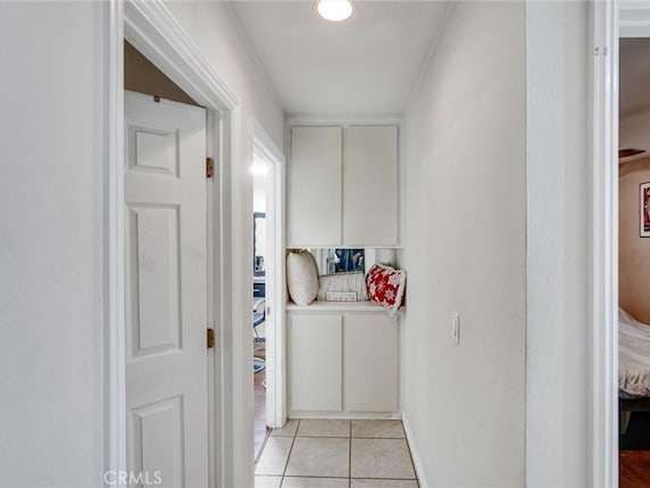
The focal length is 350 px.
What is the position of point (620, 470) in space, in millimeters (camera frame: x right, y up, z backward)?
(1945, -1486, -2273)

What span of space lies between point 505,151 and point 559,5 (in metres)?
0.37

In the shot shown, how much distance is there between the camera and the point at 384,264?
119 inches

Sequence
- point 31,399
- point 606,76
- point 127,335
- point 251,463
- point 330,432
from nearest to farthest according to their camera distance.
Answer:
point 31,399
point 606,76
point 127,335
point 251,463
point 330,432

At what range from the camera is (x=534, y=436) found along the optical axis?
879 mm

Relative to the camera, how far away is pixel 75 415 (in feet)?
2.23

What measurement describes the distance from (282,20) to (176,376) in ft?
5.20

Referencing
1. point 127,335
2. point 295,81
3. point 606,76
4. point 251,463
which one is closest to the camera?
point 606,76

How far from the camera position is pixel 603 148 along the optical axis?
2.74 ft

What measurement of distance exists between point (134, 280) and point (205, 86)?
0.76 metres

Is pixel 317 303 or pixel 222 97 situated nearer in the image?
pixel 222 97

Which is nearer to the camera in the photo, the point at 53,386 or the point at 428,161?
the point at 53,386

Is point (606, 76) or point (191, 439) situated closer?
point (606, 76)

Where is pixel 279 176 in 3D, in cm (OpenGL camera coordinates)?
(-36, 53, -273)

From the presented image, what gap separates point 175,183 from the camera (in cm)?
138

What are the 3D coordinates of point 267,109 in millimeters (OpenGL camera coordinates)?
(-363, 859, -2224)

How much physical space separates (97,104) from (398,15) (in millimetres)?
1334

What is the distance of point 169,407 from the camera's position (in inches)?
53.8

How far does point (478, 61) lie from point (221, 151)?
40.8 inches

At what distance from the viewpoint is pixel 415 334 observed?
232cm

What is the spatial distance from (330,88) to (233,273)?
1463 millimetres

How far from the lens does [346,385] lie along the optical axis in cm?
281

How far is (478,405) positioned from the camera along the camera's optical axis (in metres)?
1.19
